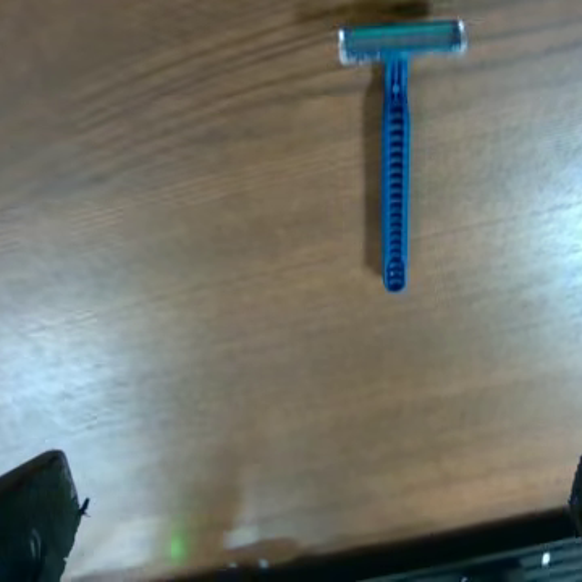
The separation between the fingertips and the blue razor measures 5.8 inches.
